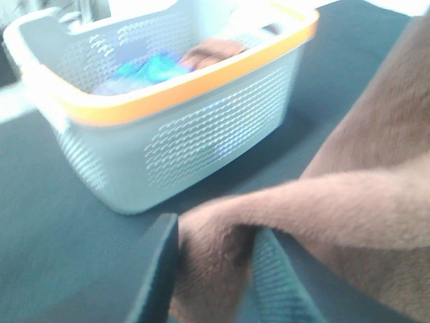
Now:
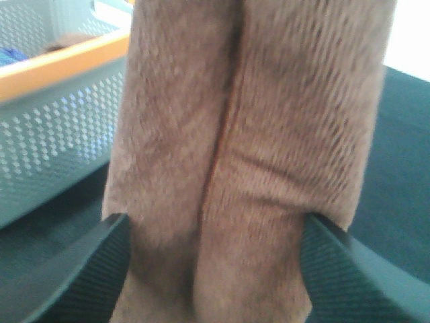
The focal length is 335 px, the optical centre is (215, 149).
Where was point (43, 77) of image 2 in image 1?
[199, 87]
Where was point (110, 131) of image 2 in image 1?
[241, 132]
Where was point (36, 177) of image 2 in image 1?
[182, 168]
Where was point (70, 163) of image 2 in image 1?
[207, 158]
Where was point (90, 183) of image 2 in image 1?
[221, 177]
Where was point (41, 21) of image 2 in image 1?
[188, 27]
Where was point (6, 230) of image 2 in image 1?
[156, 208]
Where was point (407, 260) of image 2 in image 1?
out of view
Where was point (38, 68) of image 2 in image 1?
[197, 80]
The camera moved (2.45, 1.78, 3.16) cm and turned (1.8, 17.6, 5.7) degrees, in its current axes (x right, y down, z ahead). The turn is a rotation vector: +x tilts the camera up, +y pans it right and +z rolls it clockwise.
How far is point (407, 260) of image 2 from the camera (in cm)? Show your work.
In image 1: out of view, so can't triangulate
Depth ≈ 38.1 cm
